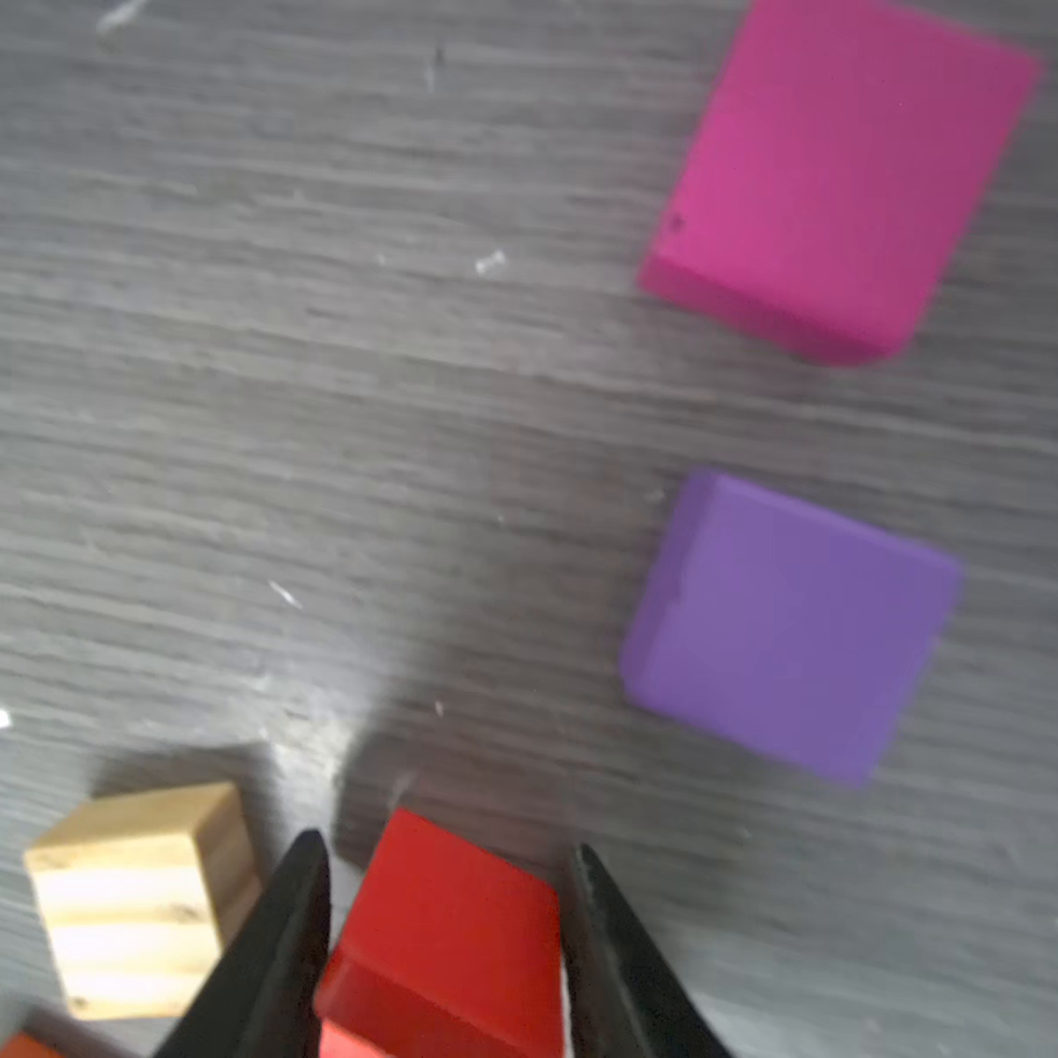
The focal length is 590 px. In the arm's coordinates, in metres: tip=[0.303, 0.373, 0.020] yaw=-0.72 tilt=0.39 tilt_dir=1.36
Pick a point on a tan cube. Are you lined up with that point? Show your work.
Tan cube: at (147, 887)
Where the gripper would land: (450, 871)
Offset right in the picture ≈ -0.045 m
Offset up in the picture ≈ 0.000 m
Picture right, in the arm's axes = (cos(yaw), sin(yaw)) = (cos(-0.72), sin(-0.72)) = (0.752, -0.659)
Picture up, in the arm's axes = (-sin(yaw), cos(yaw)) = (0.659, 0.752)
Move = offset right × picture right + offset up × picture up = -0.045 × (0.752, -0.659) + 0.000 × (0.659, 0.752) = (-0.034, 0.030) m
New position = tip + move = (0.303, 0.373) + (-0.034, 0.030) = (0.269, 0.403) m
Length of the move = √((-0.034)² + 0.030²) = 0.045 m
Lined up (within 0.02 m)? 0.045 ≥ 0.02, so no
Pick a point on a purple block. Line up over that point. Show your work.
Purple block: at (793, 607)
Where the gripper would land: (450, 871)
Offset right in the picture ≈ 0.043 m
Offset up in the picture ≈ 0.045 m
Picture right, in the arm's axes = (cos(yaw), sin(yaw)) = (cos(-0.72), sin(-0.72)) = (0.752, -0.659)
Picture up, in the arm's axes = (-sin(yaw), cos(yaw)) = (0.659, 0.752)
Move = offset right × picture right + offset up × picture up = 0.043 × (0.752, -0.659) + 0.045 × (0.659, 0.752) = (0.062, 0.006) m
New position = tip + move = (0.303, 0.373) + (0.062, 0.006) = (0.365, 0.379) m
Length of the move = √(0.062² + 0.006²) = 0.062 m
Lined up to begin with (within 0.02 m)? 0.062 ≥ 0.02, so no
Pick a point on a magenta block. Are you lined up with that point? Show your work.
Magenta block: at (864, 108)
Where the gripper would land: (450, 871)
Offset right in the picture ≈ 0.047 m
Offset up in the picture ≈ 0.096 m
Picture right, in the arm's axes = (cos(yaw), sin(yaw)) = (cos(-0.72), sin(-0.72)) = (0.752, -0.659)
Picture up, in the arm's axes = (-sin(yaw), cos(yaw)) = (0.659, 0.752)
Move = offset right × picture right + offset up × picture up = 0.047 × (0.752, -0.659) + 0.096 × (0.659, 0.752) = (0.099, 0.041) m
New position = tip + move = (0.303, 0.373) + (0.099, 0.041) = (0.402, 0.414) m
Length of the move = √(0.099² + 0.041²) = 0.107 m
Lined up (within 0.02 m)? 0.107 ≥ 0.02, so no
